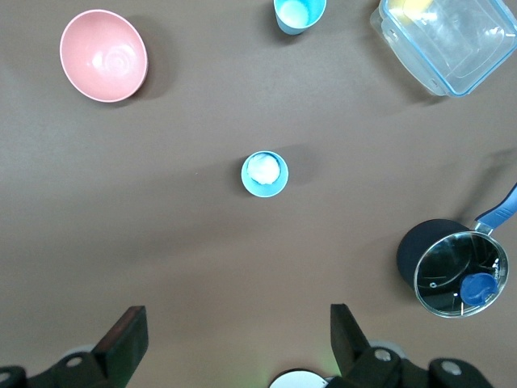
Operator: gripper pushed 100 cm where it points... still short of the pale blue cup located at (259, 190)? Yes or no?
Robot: no
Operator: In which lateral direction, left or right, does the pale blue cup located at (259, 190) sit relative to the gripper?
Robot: right
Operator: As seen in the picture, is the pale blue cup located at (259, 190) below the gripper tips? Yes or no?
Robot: no
